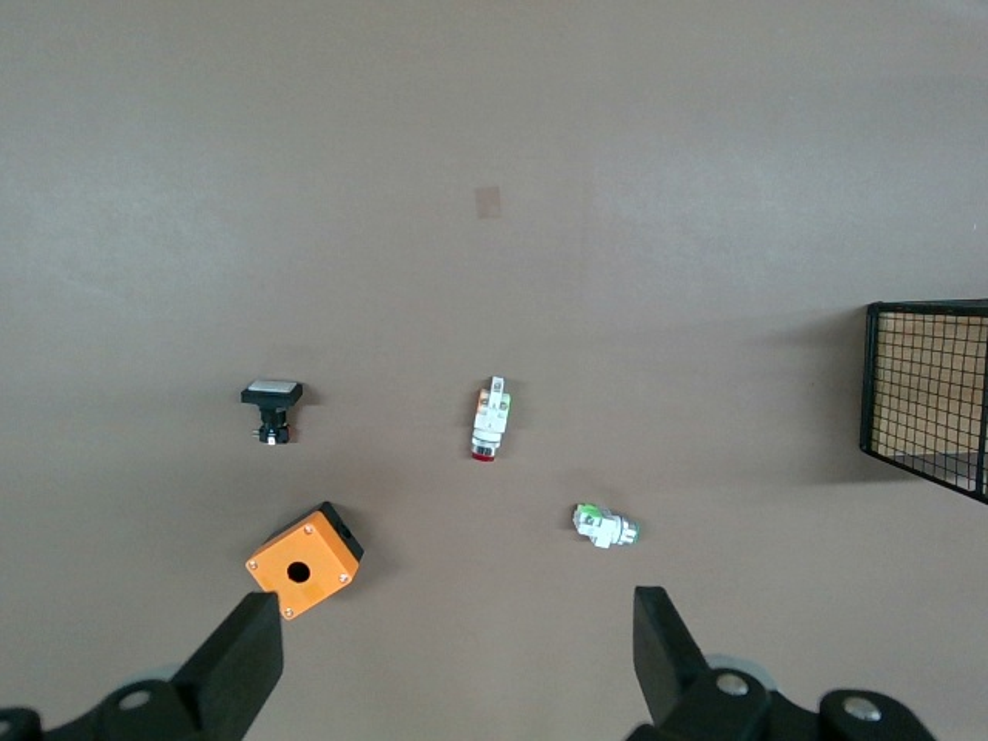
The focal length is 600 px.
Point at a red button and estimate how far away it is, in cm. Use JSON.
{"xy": [490, 419], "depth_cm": 57.9}
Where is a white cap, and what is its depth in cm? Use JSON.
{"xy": [270, 408], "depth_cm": 57.5}
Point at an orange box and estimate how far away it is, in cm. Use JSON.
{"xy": [301, 564], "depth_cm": 56.9}
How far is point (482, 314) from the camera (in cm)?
59.8
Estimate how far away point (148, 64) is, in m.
0.55
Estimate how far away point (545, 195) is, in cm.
58.2
